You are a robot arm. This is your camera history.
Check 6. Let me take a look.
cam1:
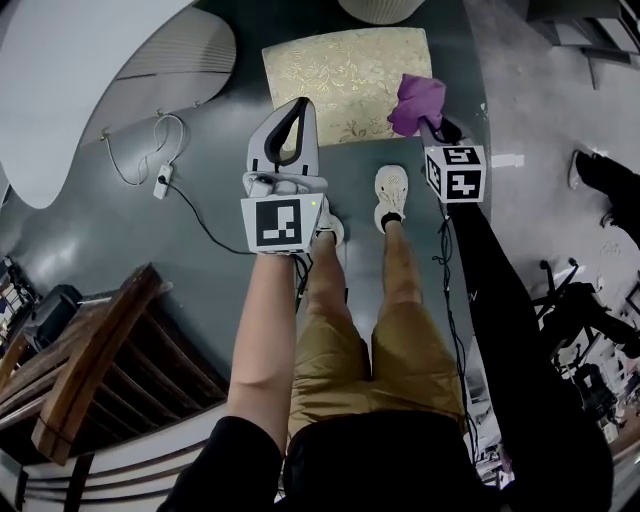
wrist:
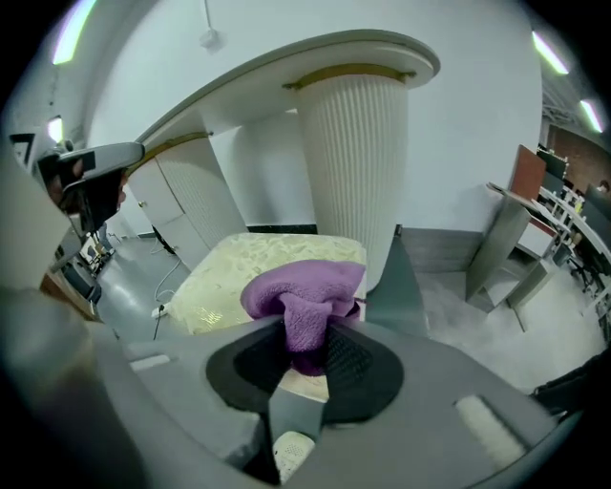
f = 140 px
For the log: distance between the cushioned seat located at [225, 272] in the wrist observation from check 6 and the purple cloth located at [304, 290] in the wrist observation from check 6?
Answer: ~8.0 inches
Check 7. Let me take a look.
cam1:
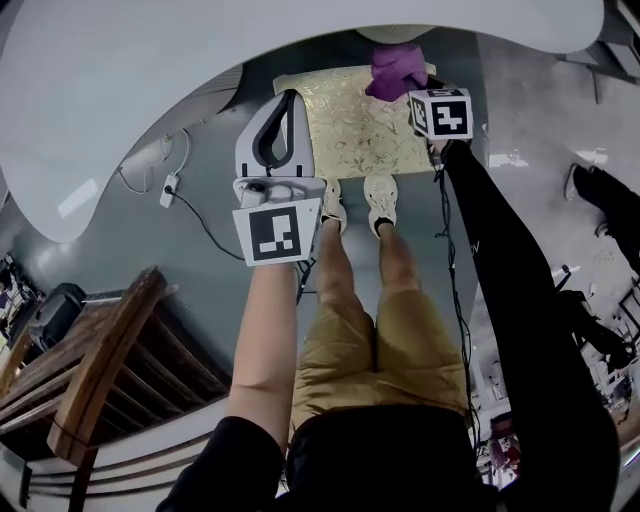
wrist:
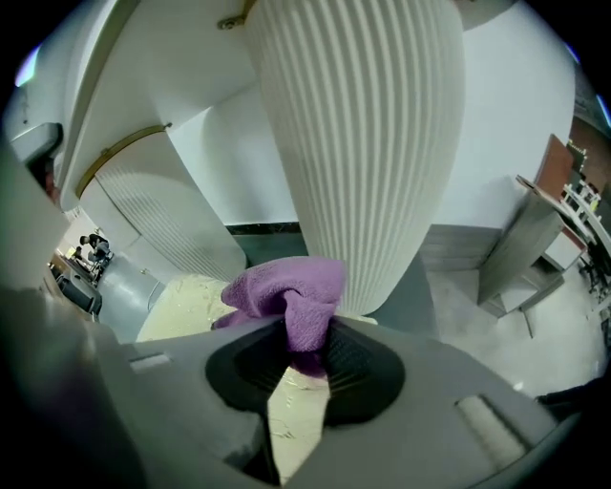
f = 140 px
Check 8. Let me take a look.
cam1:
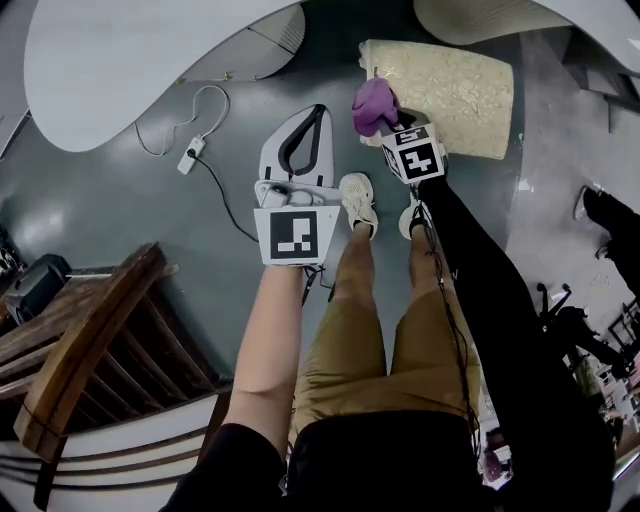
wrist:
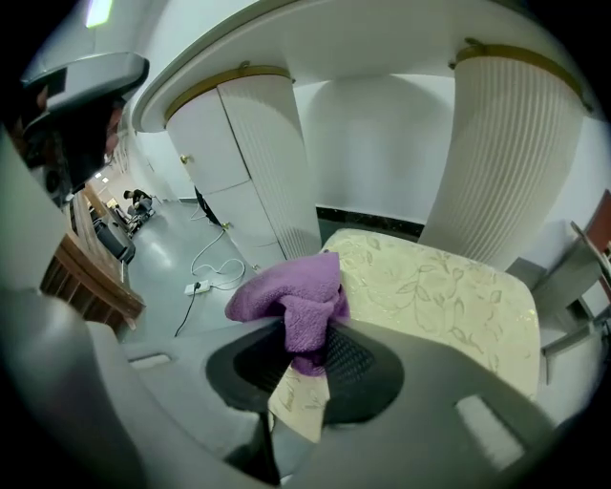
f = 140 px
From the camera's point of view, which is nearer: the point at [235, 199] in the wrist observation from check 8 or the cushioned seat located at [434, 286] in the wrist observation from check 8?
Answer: the cushioned seat located at [434, 286] in the wrist observation from check 8
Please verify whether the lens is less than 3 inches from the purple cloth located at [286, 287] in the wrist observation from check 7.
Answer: no
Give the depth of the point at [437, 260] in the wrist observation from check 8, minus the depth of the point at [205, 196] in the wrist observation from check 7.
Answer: -24.4 inches
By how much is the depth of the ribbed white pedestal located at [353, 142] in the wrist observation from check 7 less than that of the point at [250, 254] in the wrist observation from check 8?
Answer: 16.5 inches
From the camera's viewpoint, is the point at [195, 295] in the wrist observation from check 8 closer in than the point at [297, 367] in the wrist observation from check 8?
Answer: no
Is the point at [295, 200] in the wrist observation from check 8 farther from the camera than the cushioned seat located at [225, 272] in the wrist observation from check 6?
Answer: yes
